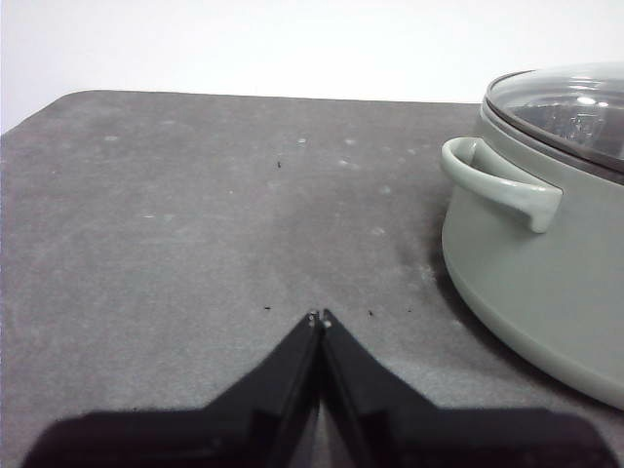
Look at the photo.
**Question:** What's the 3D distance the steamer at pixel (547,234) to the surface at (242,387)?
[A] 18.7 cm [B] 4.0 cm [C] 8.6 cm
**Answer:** A

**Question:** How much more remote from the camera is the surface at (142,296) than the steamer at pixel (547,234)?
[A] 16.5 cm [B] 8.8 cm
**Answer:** B

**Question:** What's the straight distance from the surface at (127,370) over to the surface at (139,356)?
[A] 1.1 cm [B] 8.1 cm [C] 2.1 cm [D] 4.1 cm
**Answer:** A

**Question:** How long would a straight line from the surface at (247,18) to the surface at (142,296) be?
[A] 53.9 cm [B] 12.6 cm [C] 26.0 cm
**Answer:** A

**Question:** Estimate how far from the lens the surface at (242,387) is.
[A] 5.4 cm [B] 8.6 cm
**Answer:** B

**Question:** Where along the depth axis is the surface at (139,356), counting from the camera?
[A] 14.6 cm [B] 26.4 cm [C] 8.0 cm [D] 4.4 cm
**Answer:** B

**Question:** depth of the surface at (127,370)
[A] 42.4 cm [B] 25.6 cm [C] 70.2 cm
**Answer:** B

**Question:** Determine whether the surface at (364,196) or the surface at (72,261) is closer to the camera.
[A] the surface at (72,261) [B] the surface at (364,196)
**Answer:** A

